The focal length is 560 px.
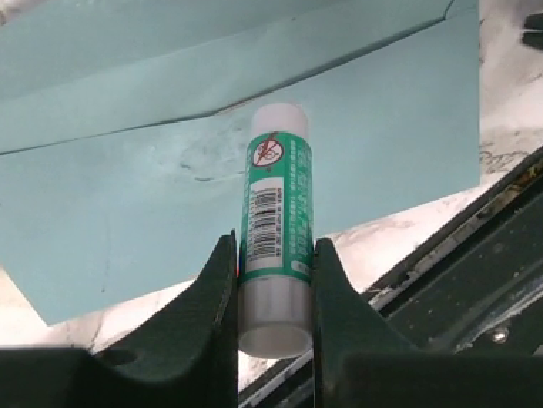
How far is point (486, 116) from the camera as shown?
0.25 m

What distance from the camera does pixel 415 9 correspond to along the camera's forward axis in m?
0.21

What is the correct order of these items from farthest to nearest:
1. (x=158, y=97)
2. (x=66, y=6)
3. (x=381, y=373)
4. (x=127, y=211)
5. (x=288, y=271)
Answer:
(x=127, y=211) > (x=158, y=97) > (x=66, y=6) > (x=288, y=271) > (x=381, y=373)

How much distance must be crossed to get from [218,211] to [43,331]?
0.11 m

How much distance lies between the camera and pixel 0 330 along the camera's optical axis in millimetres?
273

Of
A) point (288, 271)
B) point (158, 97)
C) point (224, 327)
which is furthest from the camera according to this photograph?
point (158, 97)

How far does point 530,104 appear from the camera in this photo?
0.25m

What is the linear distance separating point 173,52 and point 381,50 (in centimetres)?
8.1

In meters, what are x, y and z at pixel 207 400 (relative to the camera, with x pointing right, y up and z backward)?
(-0.008, -0.024, -0.070)

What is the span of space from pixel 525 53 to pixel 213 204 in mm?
152

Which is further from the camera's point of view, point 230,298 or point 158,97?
point 158,97

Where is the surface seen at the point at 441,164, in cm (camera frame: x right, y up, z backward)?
(8.1, 1.9, -26.1)

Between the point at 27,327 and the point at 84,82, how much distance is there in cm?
13.3

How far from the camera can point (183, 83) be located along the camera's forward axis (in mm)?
213

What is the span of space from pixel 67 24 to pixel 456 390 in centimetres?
19.4

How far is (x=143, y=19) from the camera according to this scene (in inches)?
7.72

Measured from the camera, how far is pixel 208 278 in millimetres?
116

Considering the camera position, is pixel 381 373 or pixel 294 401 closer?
pixel 381 373

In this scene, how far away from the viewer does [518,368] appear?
0.03 m

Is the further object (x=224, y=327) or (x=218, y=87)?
(x=218, y=87)

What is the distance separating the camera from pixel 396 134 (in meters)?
0.25

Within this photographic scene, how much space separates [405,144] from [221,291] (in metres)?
0.17

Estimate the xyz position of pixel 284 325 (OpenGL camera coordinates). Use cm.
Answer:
(0.3, -2.7, -12.6)
